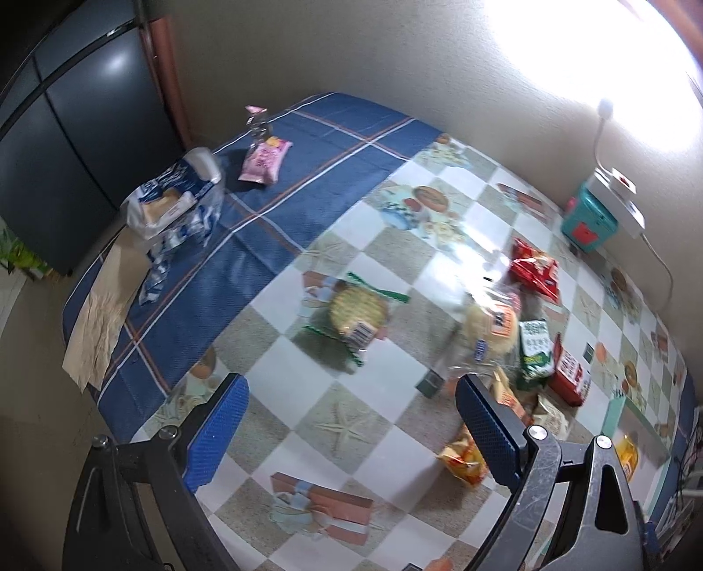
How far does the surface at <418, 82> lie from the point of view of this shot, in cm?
about 36.0 cm
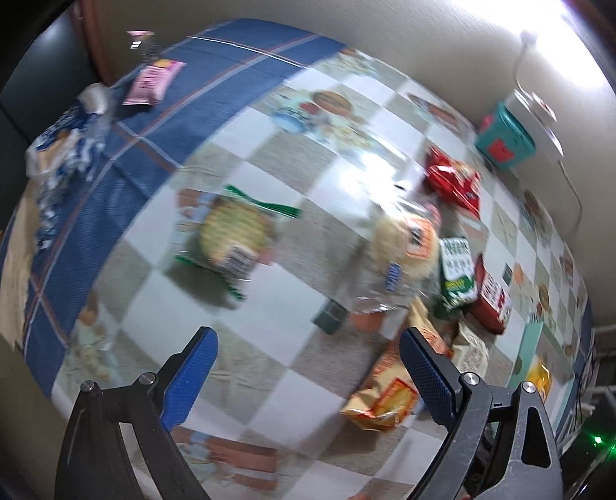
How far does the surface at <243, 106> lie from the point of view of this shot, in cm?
about 21.0 cm
